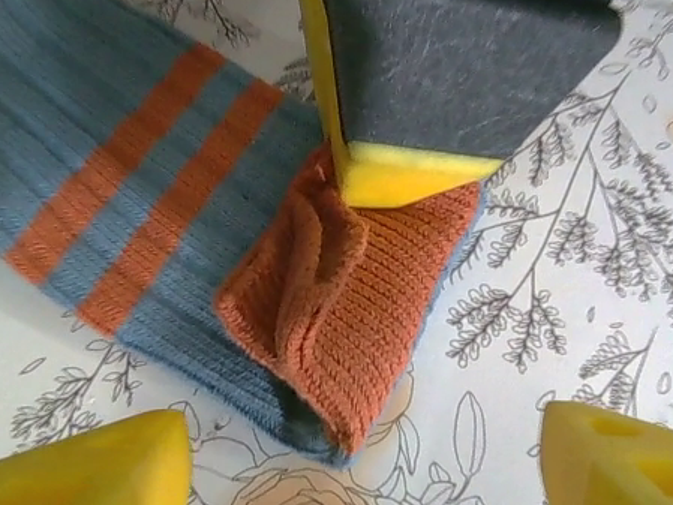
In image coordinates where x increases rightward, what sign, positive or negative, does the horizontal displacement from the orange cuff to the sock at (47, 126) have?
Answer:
negative
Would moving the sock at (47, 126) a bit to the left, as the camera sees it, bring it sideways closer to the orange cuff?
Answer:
no
